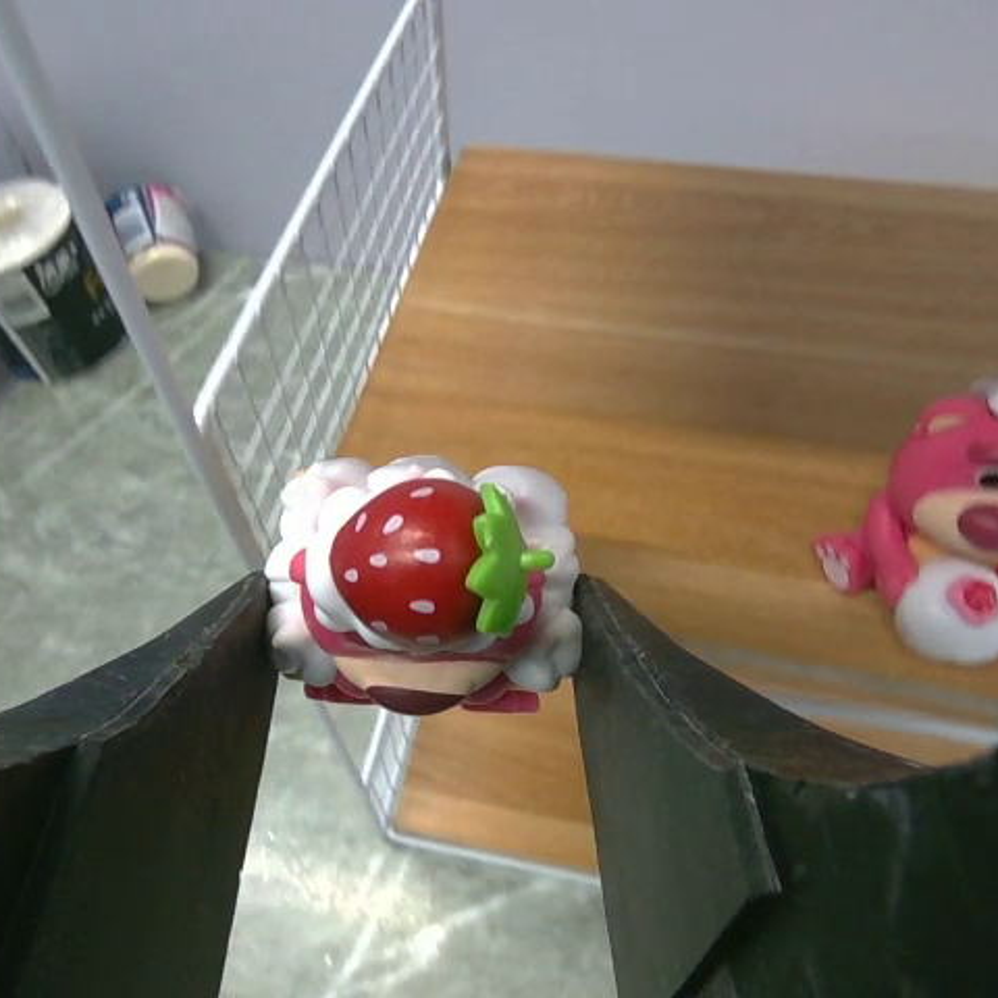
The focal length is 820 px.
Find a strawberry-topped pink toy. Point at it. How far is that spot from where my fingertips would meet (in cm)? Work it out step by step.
Where the fingertips would meet: pixel (423, 596), depth ≈ 14.9 cm
Strawberry-topped pink toy: pixel (421, 576), depth ≈ 10.9 cm
Ahead = object depth − fingertip depth = 10.9 − 14.9 = -4.0 cm
Right of the fingertips ≈ 0.1 cm
Down from the fingertips ≈ -0.7 cm
Distance = √(ahead² + right² + down²) = √((-4.0)² + 0.1² + (-0.7)²) = 4.1 cm
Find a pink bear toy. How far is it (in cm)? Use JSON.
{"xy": [992, 483], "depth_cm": 15.5}
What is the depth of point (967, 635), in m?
0.165
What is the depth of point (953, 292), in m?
0.250
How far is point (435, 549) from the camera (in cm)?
11.0
